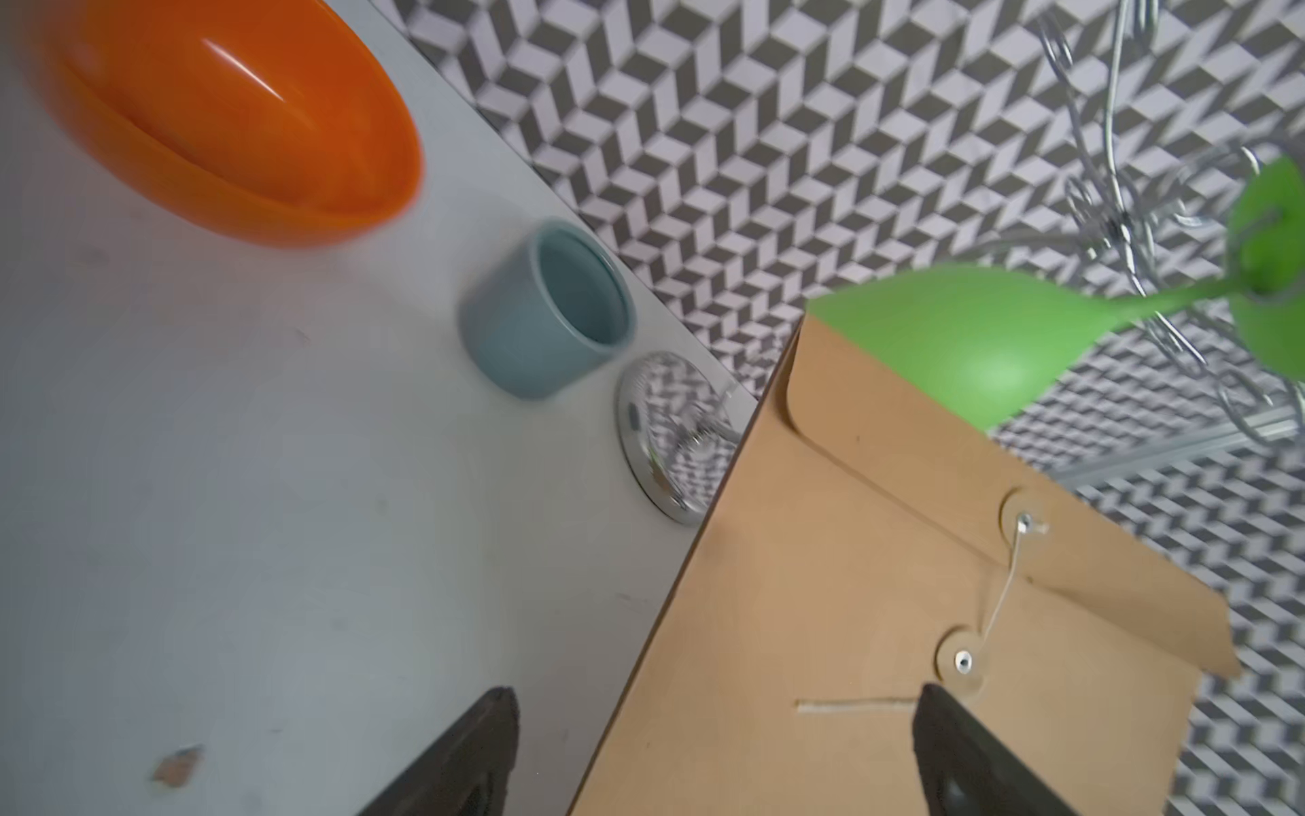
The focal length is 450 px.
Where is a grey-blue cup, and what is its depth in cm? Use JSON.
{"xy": [546, 318], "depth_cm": 26.5}
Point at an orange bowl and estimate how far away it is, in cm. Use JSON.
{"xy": [233, 103], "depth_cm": 22.7}
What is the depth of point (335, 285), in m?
0.244
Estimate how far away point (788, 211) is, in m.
0.442
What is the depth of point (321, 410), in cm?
22.1
